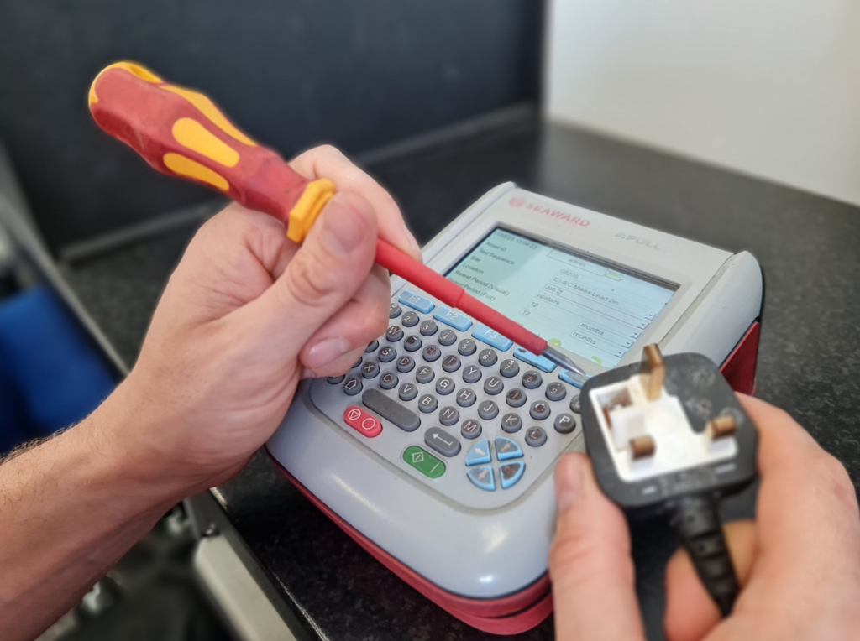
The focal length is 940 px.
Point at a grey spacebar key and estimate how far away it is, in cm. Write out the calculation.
Position in the image: (390, 410)
Endpoints: (363, 393), (417, 426)
Span in pixels = √((417 - 363)² + (426 - 393)²) = 63 px
Real span ≈ 2.6 cm
Depth = focal length · real span / span in pixels = 940 · 2.6 / 63 = 38.8 cm
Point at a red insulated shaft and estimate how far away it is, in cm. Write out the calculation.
Position in the image: (454, 295)
Endpoints: (377, 249), (543, 349)
Span in pixels = √((543 - 377)² + (349 - 249)²) = 194 px
Real span ≈ 7.6 cm
Depth = focal length · real span / span in pixels = 940 · 7.6 / 194 = 36.8 cm
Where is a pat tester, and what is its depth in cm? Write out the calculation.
Position in the image: (497, 399)
Endpoints: (353, 537), (669, 235)
Span in pixels = √((669 - 353)² + (537 - 235)²) = 437 px
Real span ≈ 18.1 cm
Depth = focal length · real span / span in pixels = 940 · 18.1 / 437 = 38.9 cm
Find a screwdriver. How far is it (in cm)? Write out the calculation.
Position in the image: (254, 175)
Endpoints: (96, 79), (584, 375)
Span in pixels = √((584 - 96)² + (375 - 79)²) = 571 px
Real span ≈ 21.9 cm
Depth = focal length · real span / span in pixels = 940 · 21.9 / 571 = 36.1 cm
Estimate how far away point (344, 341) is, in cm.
37.7
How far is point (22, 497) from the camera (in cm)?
40.2
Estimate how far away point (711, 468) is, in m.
0.308
